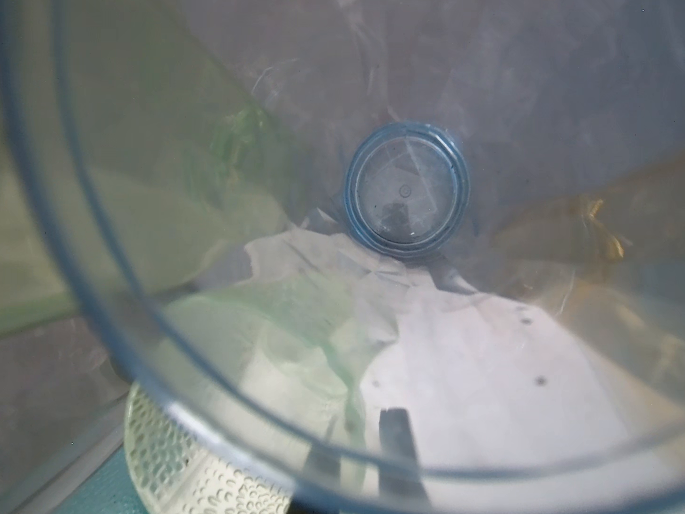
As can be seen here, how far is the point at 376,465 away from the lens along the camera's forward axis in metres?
0.079

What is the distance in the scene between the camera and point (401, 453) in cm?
9.4

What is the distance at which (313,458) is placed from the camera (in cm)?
8.7

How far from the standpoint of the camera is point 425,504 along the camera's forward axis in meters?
0.086

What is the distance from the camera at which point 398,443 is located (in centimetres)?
9.6

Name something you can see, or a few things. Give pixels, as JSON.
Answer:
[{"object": "blue tumbler", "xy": [405, 189]}]

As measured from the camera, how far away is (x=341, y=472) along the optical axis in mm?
78
